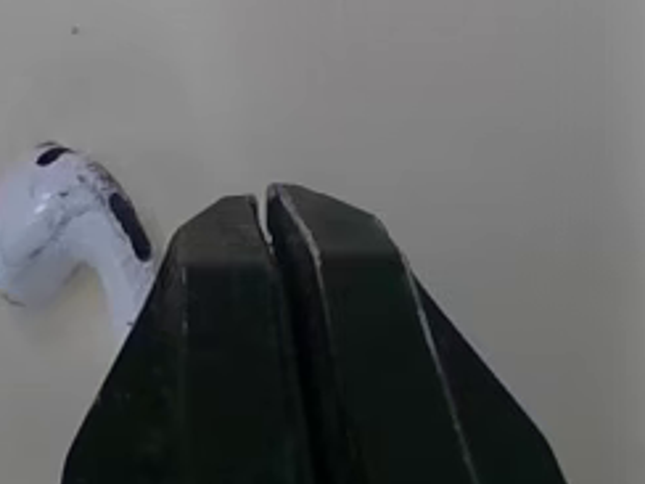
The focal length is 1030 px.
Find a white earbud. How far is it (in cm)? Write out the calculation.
Position in the image: (56, 212)
Edges: (40, 305), (102, 168)
Size in pixels = sqrt((102 - 40)^2 + (305 - 168)^2) = 150 px
Real size ≈ 1.7 cm
Distance from the camera = focal length * real size / size in pixels = 1030 * 1.7 / 150 = 11.7 cm
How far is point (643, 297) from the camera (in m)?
0.122
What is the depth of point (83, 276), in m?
0.120
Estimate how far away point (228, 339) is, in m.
0.071
